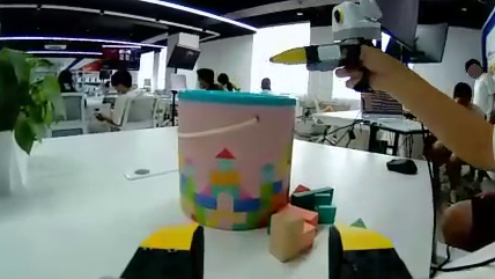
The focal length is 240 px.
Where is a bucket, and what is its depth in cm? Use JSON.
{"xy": [235, 136], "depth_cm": 32.2}
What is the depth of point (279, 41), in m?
5.493
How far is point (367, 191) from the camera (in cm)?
50.4
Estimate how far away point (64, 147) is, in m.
0.640
